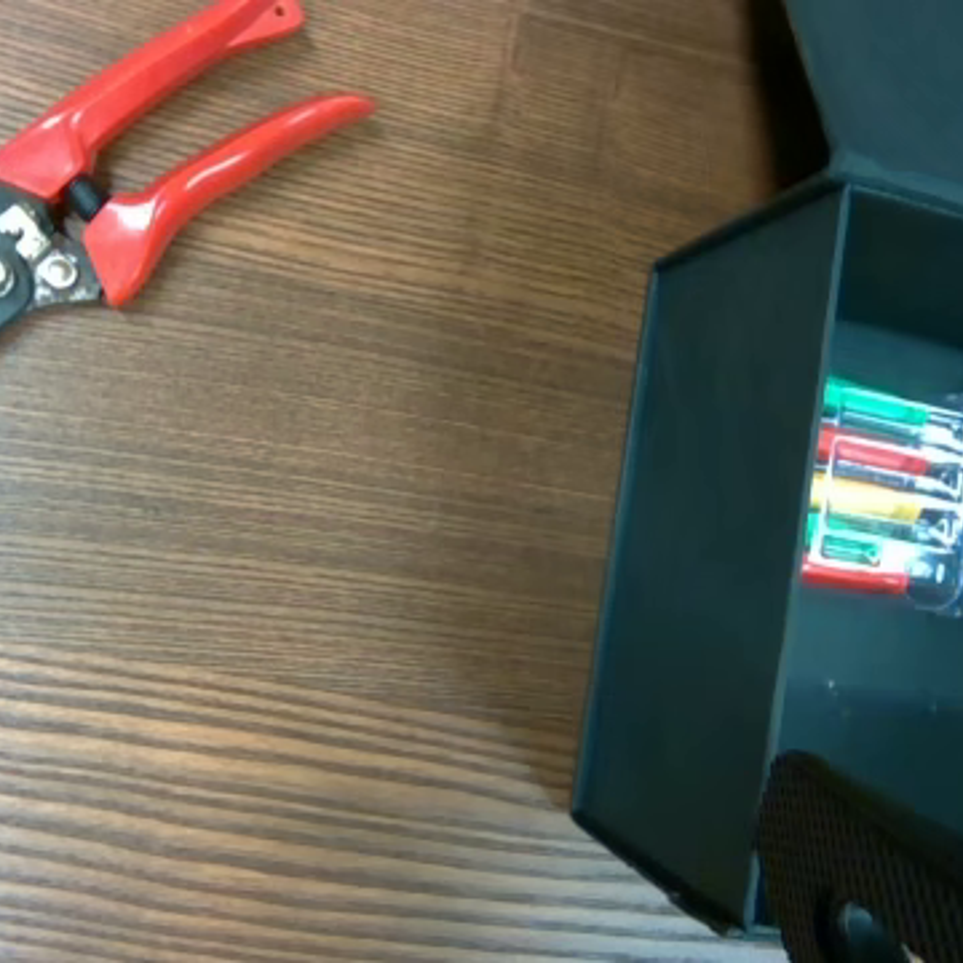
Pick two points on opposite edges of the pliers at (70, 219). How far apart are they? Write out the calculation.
Physical size ≈ 5.1 cm
Endpoints: (11, 142), (132, 299)
Size in pixels = √((132 − 11)² + (299 − 142)²) = 198 px
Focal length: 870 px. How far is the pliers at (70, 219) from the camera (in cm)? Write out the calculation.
Depth = focal length × physical size / size in pixels = 870 × 5.1 / 198 = 22.4 cm
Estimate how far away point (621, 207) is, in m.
0.281
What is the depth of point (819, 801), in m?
0.084
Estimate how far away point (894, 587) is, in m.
0.290
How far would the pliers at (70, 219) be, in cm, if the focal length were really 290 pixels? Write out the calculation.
Depth = focal length × physical size / size in pixels = 290 × 5.1 / 198 = 7.5 cm
